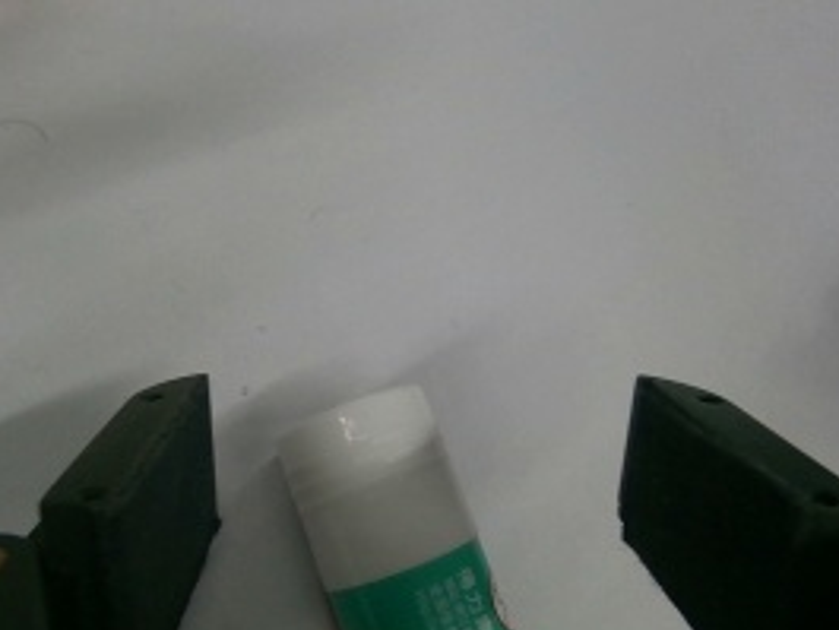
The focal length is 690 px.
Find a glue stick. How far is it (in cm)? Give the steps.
Position in the image: (419, 612)
Edges: (340, 623), (486, 568)
Apparent size = √((486 - 340)² + (623 - 568)²) = 156 px
Physical size ≈ 2.3 cm
Depth = focal length · physical size / apparent size = 690 · 2.3 / 156 = 10.2 cm
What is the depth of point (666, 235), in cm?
18.1
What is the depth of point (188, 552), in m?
0.085
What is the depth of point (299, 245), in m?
0.135
